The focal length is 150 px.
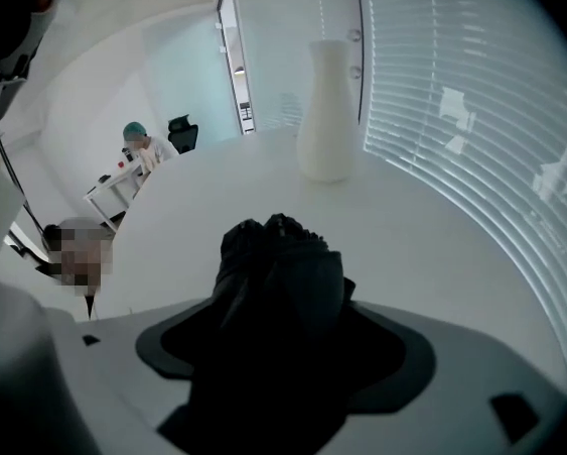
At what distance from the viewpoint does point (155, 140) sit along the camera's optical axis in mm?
1250

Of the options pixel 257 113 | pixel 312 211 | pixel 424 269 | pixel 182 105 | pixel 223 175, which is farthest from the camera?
pixel 182 105

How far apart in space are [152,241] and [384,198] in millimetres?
384

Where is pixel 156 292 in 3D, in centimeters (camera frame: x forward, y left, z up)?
(14.2, 15.0, -7.6)

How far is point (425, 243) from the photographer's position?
156 mm

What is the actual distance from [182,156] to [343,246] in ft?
2.051

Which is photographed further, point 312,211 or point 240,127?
point 240,127

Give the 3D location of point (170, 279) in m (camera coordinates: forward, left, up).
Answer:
(0.153, 0.135, -0.062)

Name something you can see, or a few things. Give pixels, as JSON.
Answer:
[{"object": "umbrella", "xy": [281, 272]}]

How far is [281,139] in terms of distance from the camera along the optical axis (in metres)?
0.463

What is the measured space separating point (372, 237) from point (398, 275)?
0.185 feet

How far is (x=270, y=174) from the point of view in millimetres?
301

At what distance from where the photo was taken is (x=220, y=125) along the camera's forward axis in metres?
1.880

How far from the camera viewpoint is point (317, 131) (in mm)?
205

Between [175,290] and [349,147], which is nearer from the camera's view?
[175,290]

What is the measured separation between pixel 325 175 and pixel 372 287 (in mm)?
190

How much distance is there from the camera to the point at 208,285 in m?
0.148

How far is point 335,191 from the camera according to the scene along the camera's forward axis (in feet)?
0.807
